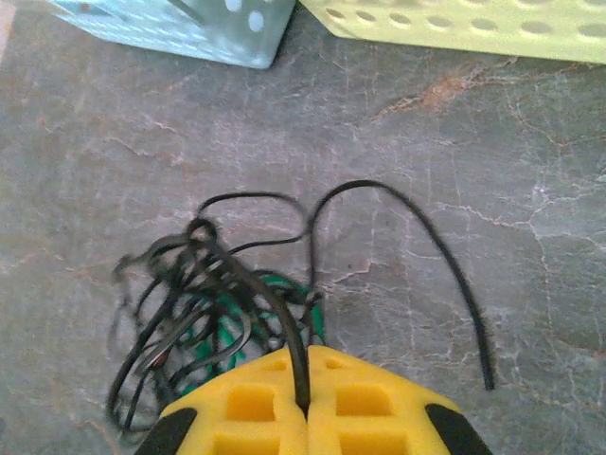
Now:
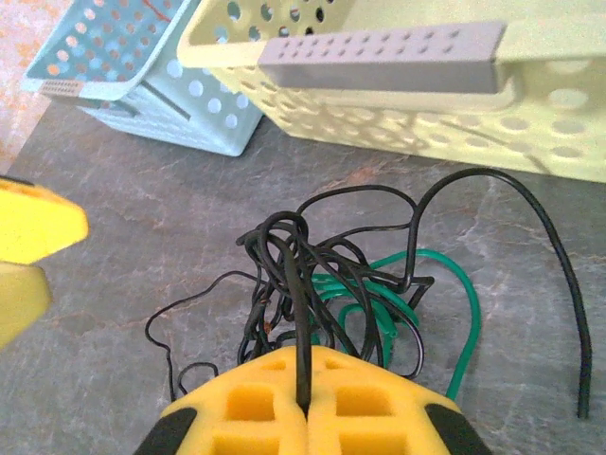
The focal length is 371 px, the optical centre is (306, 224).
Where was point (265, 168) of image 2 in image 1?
[305, 83]
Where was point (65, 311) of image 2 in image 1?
[91, 259]
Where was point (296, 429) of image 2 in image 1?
on the gripper
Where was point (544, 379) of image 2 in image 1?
out of view
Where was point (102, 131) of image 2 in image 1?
[87, 42]
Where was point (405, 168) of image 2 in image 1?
[513, 76]
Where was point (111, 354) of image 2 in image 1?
[149, 308]
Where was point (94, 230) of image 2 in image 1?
[103, 167]
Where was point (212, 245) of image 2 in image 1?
[248, 185]
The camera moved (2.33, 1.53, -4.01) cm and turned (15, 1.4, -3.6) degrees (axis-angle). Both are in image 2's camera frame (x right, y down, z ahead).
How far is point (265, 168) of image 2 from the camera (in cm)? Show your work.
In image 1: (305, 83)
Lens distortion: small
Corrected for the turn = (305, 83) rotated by (-15, -1.4, 3.6) degrees = (302, 186)
Disparity in x = 302 - 265 = 37 px
Pixels from centre = 302 - 306 = -4 px
Depth = (focal length × move right - pixels from centre × move ahead) / disparity = (371 × 2.33 - (-4) × (-4.01)) / 37 = (864.43 - 16.04) / 37 = 848.39 / 37 = 22.9 cm
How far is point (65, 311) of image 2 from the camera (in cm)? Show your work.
In image 1: (91, 259)
Lens distortion: small
Corrected for the turn = (91, 259) rotated by (-15, -1.4, 3.6) degrees = (61, 348)
Disparity in y = 348 - 311 = 37 px
Pixels from centre = 348 - 224 = 124 px
Depth = (focal length × move down - pixels from centre × move ahead) / disparity = (371 × 1.53 - 124 × (-4.01)) / 37 = (567.63 - (-497.24)) / 37 = 1064.87 / 37 = 28.8 cm
